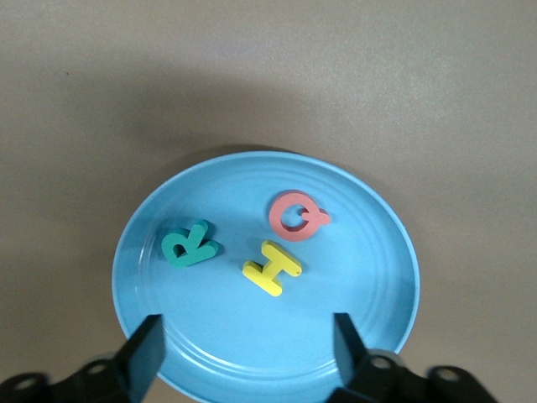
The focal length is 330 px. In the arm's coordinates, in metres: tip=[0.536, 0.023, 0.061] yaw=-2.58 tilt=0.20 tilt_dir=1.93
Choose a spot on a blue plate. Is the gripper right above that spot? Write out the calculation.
Blue plate: at (243, 344)
Going straight down, the gripper lands at: (256, 268)
Offset right in the picture ≈ -0.011 m
Offset up in the picture ≈ -0.066 m
Picture right, in the arm's axes = (cos(yaw), sin(yaw)) = (cos(-2.58), sin(-2.58)) = (-0.846, -0.533)
Picture up, in the arm's axes = (-sin(yaw), cos(yaw)) = (0.533, -0.846)
Move = offset right × picture right + offset up × picture up = -0.011 × (-0.846, -0.533) + (-0.066) × (0.533, -0.846) = (-0.026, 0.062) m
New position = tip + move = (0.536, 0.023) + (-0.026, 0.062) = (0.510, 0.085) m
Distance to move = √((-0.026)² + 0.062²) = 0.067 m
Lined up (within 0.02 m)? 0.067 ≥ 0.02, so no
